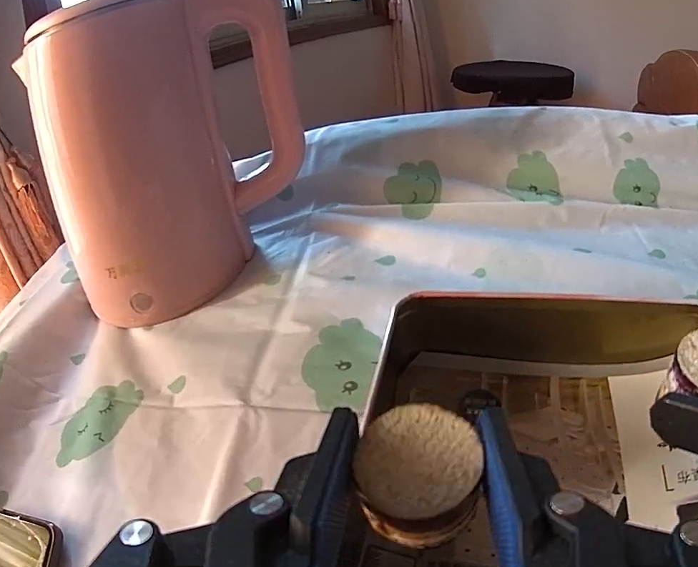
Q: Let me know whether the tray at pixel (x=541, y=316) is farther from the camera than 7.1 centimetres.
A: yes
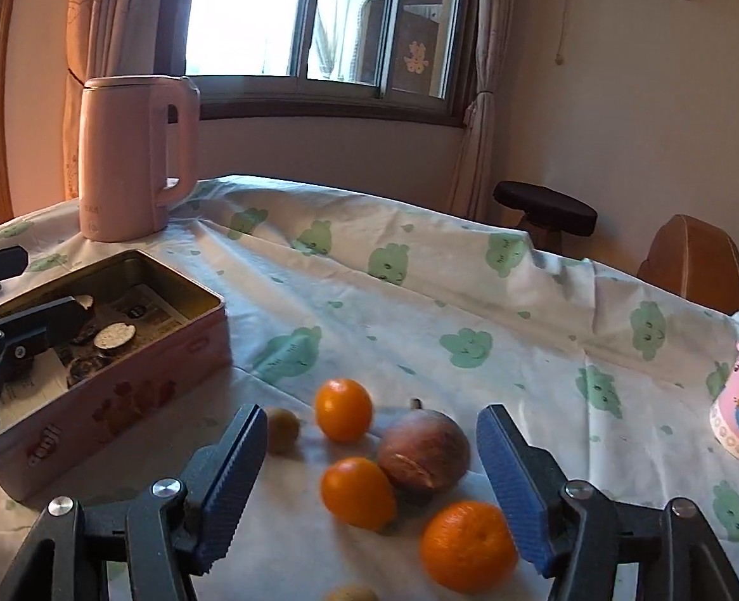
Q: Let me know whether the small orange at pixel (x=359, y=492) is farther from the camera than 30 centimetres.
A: no
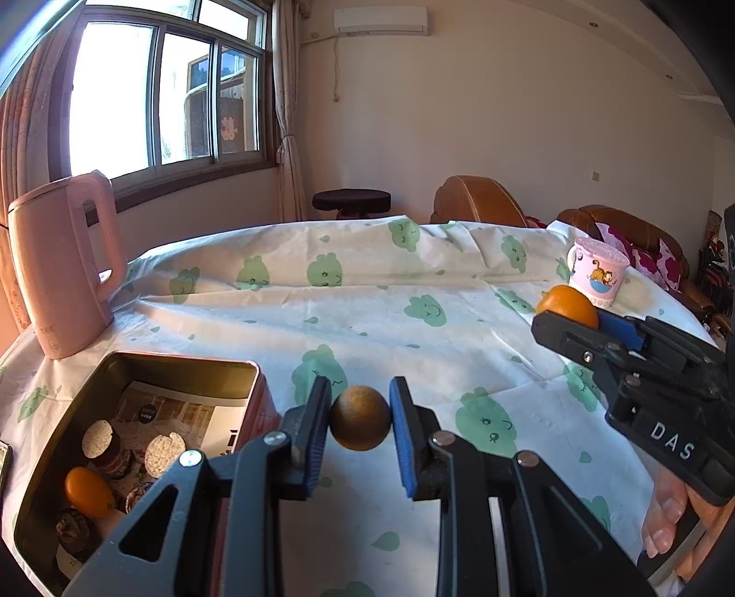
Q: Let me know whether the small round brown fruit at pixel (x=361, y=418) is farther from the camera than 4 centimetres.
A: yes
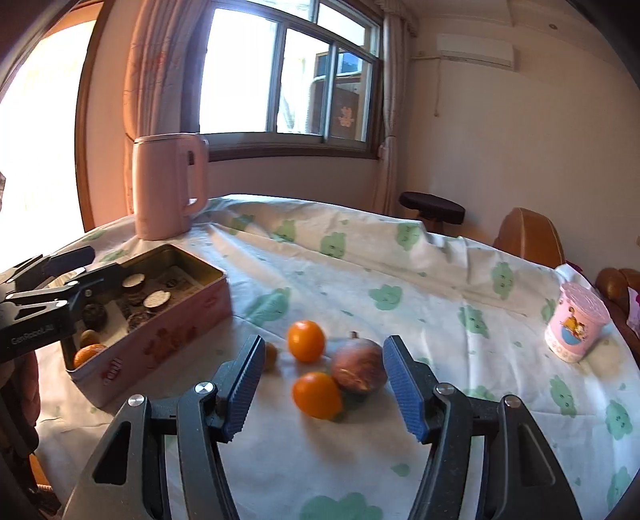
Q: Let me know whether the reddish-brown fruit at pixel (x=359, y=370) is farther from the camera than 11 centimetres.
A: yes
